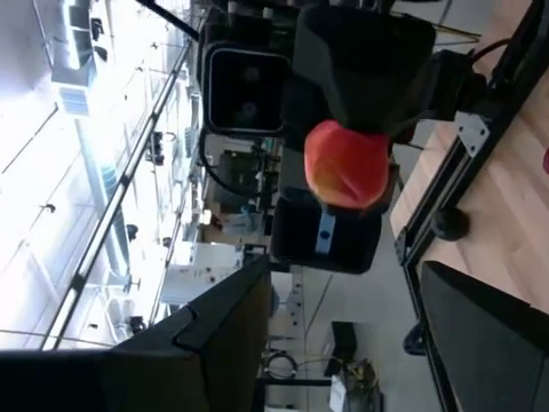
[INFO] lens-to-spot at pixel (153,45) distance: 4.83 m
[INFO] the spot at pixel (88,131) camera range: 3.88 m
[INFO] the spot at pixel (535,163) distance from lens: 0.44 m
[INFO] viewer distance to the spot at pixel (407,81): 0.13 m
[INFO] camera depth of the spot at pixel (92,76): 3.65 m
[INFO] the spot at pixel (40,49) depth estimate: 3.57 m
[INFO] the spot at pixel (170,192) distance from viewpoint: 4.98 m
